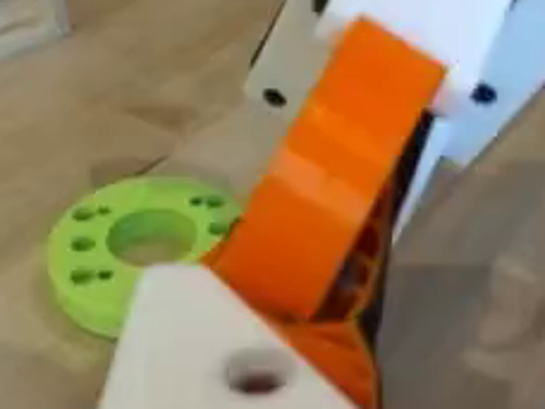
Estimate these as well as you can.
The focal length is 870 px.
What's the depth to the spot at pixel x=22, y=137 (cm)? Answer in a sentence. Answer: The spot at pixel x=22, y=137 sits 47.4 centimetres from the camera.
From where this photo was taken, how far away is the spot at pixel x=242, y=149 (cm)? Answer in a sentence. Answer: The spot at pixel x=242, y=149 is at a depth of 46.4 centimetres.
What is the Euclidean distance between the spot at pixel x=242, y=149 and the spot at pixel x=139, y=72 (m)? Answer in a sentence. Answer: The real-world distance between the spot at pixel x=242, y=149 and the spot at pixel x=139, y=72 is approximately 0.097 metres.
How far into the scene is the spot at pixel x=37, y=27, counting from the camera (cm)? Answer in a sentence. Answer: From the lens, the spot at pixel x=37, y=27 is about 54.1 centimetres away.
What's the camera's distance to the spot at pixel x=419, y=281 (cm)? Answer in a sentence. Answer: The range from the camera to the spot at pixel x=419, y=281 is 39.1 centimetres.
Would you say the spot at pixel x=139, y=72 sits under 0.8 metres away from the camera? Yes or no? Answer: Yes
